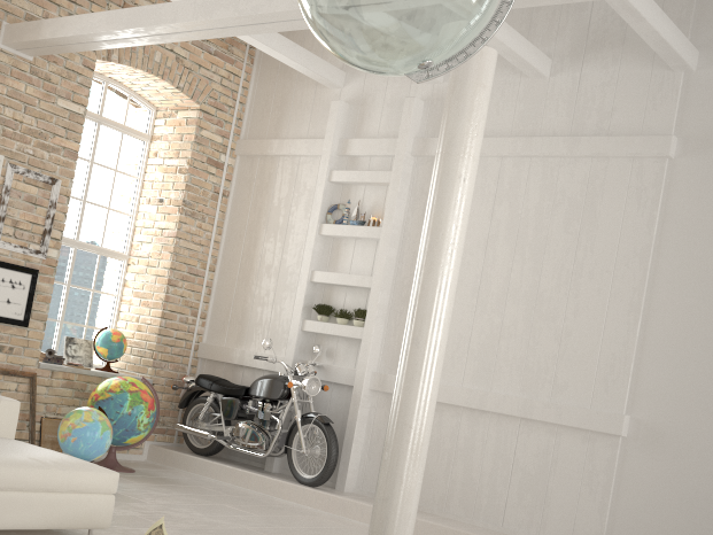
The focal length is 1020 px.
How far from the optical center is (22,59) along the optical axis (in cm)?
880

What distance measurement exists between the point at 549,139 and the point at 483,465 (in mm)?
2843

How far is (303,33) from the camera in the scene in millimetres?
10979

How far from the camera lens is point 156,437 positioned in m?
10.5

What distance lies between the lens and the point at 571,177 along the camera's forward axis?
29.4 feet

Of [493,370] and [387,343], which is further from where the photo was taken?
[387,343]

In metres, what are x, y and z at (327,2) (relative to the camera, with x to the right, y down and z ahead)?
(-0.07, -0.60, 2.36)

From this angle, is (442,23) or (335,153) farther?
(335,153)

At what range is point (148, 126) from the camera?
11.0 m

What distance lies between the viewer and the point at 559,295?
880 centimetres

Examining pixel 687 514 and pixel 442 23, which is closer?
pixel 442 23

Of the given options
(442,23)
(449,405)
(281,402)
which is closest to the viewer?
(442,23)

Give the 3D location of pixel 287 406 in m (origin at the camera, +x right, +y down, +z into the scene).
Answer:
(-0.65, 1.31, 9.58)

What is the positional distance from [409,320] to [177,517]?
269 centimetres

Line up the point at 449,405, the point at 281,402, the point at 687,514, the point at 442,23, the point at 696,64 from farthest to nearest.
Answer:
the point at 281,402 → the point at 449,405 → the point at 696,64 → the point at 687,514 → the point at 442,23

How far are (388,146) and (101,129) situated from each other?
9.77 ft

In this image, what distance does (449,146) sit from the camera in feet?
18.6

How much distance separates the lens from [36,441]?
9.20m

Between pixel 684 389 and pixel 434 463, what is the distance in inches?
87.5

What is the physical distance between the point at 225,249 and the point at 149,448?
228cm

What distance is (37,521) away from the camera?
212 inches

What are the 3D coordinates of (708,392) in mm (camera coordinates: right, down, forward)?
(2633, 947, 8002)

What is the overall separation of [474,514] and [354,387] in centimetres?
162
